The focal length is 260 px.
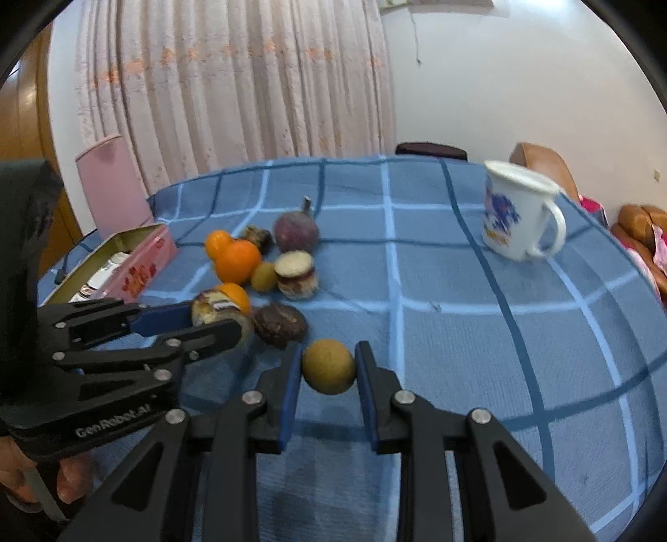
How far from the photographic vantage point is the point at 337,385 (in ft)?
0.34

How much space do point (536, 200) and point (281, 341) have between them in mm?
275

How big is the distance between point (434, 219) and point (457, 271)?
11.7 centimetres

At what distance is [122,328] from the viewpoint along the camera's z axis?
0.399 ft

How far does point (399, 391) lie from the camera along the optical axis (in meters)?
0.08

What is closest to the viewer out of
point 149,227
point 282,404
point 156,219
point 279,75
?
point 282,404

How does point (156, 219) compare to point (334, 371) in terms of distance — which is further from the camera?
point (156, 219)

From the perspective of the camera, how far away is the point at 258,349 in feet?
0.59

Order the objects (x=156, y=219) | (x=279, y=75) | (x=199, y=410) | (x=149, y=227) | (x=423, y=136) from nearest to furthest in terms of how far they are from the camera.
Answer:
(x=199, y=410) → (x=149, y=227) → (x=156, y=219) → (x=279, y=75) → (x=423, y=136)

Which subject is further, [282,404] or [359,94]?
[359,94]

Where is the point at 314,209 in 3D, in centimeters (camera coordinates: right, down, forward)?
(-1.7, -11.6, 37.9)

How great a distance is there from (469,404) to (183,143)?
129.5cm

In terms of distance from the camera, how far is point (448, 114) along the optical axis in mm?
1773

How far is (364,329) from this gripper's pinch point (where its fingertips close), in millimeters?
62

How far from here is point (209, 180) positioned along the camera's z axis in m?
0.45

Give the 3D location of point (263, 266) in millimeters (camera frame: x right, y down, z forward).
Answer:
(-56, -17, 225)

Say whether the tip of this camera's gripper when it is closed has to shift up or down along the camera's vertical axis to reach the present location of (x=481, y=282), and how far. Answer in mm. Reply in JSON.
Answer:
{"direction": "up", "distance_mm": 40}

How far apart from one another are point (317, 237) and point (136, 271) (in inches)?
8.75

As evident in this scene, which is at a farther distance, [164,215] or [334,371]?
[164,215]

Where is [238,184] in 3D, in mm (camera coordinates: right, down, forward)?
(-165, -190, 435)

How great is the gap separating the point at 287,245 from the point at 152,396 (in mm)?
209

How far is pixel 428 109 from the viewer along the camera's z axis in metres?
1.85

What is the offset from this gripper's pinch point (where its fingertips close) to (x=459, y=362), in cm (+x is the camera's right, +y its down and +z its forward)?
(9.0, 1.6, 2.3)

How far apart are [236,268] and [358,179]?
0.874 ft

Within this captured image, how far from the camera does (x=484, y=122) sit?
1.61 meters

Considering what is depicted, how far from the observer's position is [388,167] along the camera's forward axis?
38.3 centimetres

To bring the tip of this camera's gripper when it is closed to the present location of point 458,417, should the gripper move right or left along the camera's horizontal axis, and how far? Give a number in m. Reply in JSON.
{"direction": "right", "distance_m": 0.043}
